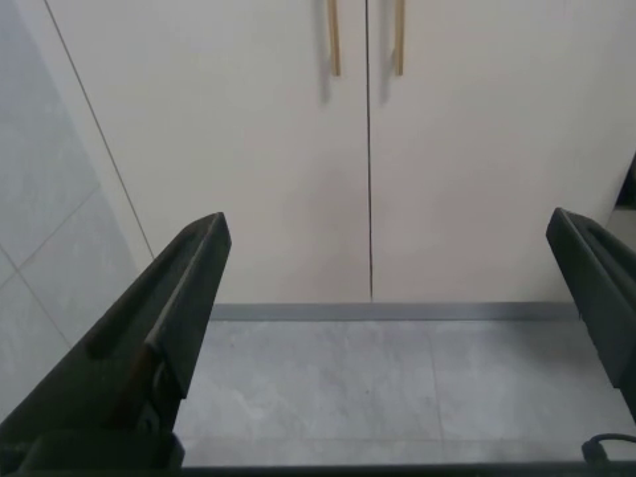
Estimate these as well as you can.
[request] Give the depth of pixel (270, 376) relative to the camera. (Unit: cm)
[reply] Around 85.1 cm
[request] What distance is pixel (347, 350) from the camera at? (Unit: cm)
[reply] Around 87.7 cm
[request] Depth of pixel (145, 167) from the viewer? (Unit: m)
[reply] Around 0.687 m
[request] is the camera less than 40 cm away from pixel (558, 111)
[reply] No
